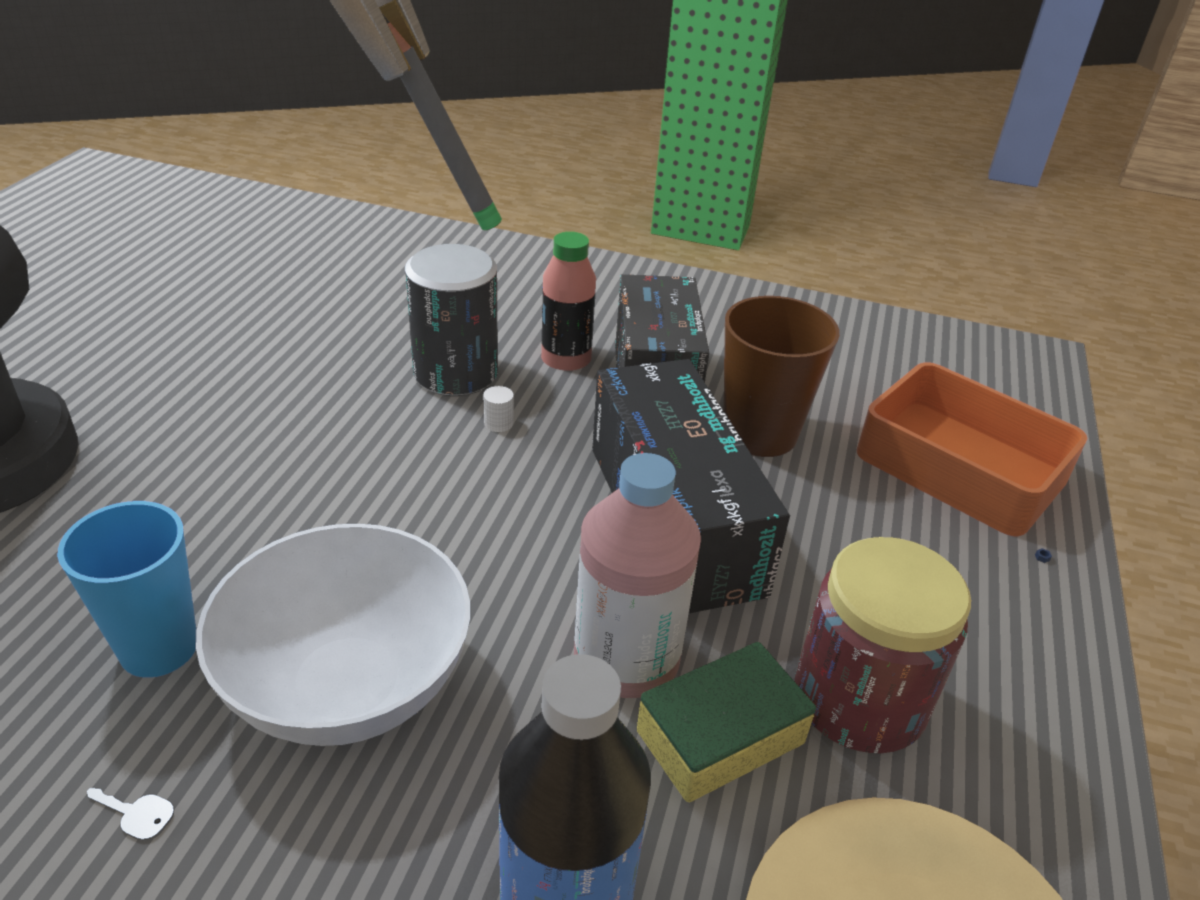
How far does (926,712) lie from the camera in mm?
571

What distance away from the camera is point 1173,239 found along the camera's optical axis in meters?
2.829

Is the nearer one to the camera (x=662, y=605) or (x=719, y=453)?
(x=662, y=605)

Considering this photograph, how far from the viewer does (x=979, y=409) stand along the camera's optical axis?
83.3cm

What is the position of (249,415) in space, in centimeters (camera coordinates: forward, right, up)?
(80.8, -28.7, 2.8)

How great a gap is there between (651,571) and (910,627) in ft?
0.463

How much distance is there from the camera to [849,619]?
0.539 m

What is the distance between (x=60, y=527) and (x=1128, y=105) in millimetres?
4072

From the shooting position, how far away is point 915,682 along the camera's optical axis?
542 mm

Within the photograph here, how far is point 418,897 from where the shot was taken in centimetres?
50.7

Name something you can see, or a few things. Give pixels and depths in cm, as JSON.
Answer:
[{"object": "marker", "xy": [447, 137], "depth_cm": 56.6}]

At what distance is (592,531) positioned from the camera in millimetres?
558

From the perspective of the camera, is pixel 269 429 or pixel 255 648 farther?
pixel 269 429

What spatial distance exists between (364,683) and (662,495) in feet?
0.738

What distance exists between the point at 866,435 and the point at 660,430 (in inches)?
7.89

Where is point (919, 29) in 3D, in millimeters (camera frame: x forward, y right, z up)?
(3732, 1210, 1593)

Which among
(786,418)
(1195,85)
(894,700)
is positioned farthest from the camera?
(1195,85)

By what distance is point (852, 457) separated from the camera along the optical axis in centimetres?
81.0
